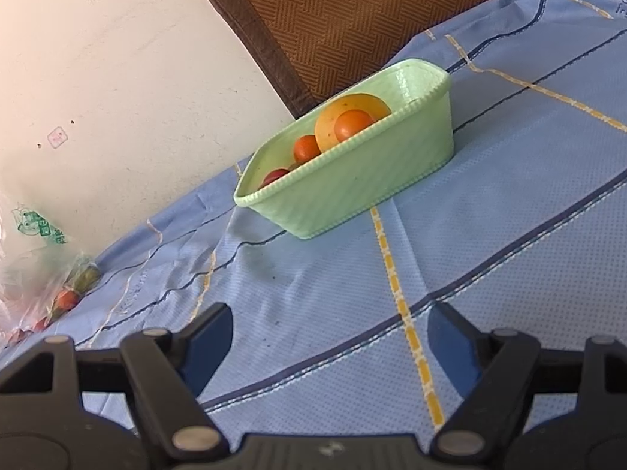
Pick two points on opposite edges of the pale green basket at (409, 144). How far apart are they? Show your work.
True size ≈ 14.8 cm
Edges: (254, 209), (448, 97)
Apparent size = sqrt((448 - 254)^2 + (209 - 97)^2) = 224 px
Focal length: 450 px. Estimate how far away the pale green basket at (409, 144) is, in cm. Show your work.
Depth = focal length * true size / apparent size = 450 * 14.8 / 224 = 29.7 cm
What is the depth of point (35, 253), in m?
0.580
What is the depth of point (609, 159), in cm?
19.9
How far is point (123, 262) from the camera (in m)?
0.608
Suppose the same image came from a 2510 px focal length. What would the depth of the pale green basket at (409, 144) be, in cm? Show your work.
Depth = focal length * true size / apparent size = 2510 * 14.8 / 224 = 165.8 cm
